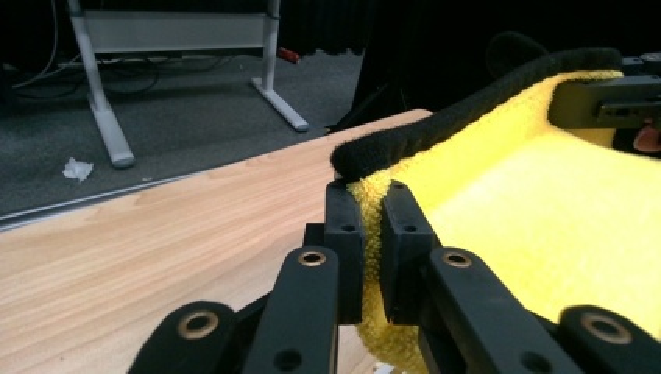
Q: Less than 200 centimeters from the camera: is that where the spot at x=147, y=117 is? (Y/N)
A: Y
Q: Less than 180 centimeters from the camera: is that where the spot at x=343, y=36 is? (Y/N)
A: N
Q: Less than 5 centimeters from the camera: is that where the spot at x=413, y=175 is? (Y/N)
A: N
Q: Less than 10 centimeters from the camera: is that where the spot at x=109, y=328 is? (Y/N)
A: N
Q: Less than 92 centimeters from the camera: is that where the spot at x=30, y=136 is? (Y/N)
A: N
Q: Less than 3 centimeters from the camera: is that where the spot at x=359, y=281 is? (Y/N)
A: N
